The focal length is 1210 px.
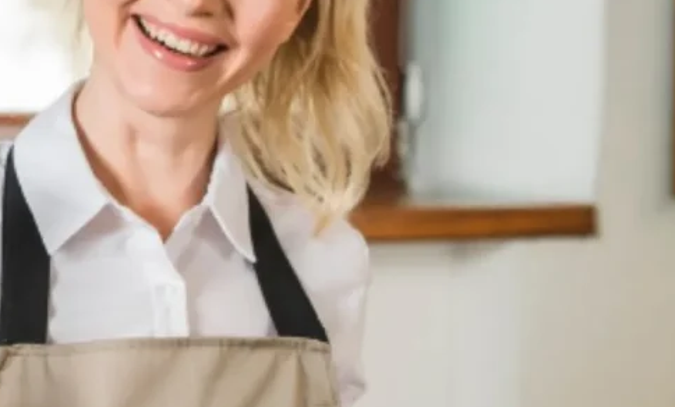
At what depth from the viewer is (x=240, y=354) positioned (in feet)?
2.63

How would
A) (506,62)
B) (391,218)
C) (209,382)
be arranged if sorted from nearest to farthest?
(209,382), (391,218), (506,62)

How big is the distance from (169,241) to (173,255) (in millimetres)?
11

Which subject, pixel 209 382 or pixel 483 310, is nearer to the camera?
pixel 209 382

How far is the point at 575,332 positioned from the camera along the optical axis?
129 cm

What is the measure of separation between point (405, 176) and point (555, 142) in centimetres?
19

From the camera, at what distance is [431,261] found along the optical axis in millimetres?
1264

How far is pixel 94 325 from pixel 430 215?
413 mm

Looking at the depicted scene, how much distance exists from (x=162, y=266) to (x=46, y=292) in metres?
0.08

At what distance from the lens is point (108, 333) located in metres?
0.82

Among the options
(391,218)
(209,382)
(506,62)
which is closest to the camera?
(209,382)

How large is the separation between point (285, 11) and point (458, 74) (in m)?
0.56

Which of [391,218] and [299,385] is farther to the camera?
[391,218]

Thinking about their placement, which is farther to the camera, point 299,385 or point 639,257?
point 639,257

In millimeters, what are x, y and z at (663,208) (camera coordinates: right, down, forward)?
(351, 5, 1317)

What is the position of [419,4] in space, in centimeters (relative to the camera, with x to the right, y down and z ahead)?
(9, -23, 141)

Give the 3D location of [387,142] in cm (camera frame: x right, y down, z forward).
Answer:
(5, -6, 121)

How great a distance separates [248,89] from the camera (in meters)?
1.01

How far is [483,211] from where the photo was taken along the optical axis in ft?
3.81

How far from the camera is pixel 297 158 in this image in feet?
3.29

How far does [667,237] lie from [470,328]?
9.4 inches

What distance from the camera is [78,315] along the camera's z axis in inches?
32.1

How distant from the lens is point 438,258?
1.27 metres
